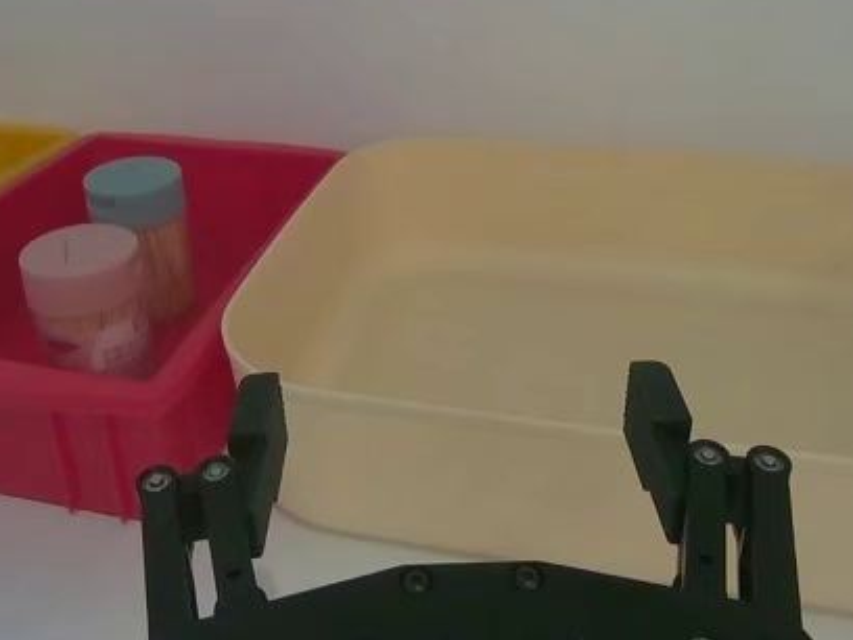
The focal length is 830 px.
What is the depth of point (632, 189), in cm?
46.4
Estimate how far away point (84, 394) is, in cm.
28.6
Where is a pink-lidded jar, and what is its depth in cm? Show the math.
Location: (84, 279)
Edges: (30, 307), (142, 297)
Size in the image = sqrt((142 - 30)^2 + (307 - 297)^2) = 112 px
Actual size ≈ 4.5 cm
Depth = focal length * actual size / size in the image = 830 * 4.5 / 112 = 33.3 cm
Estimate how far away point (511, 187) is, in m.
0.477
